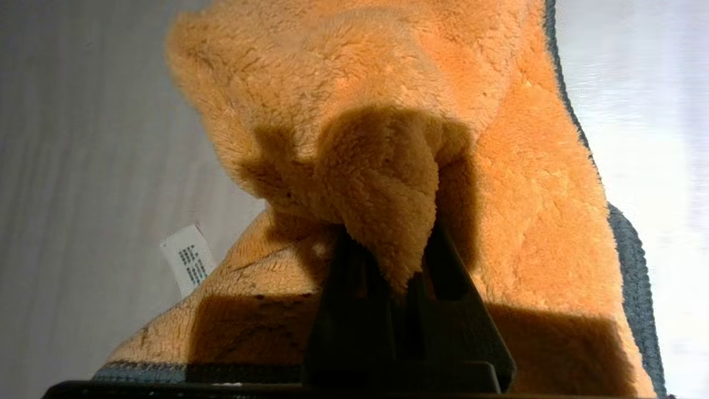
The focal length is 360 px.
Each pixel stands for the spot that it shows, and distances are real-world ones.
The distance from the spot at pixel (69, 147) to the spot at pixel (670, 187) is 43.2 centimetres.
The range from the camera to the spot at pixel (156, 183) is 28.5 centimetres.
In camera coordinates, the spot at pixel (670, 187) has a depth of 18.1 centimetres.
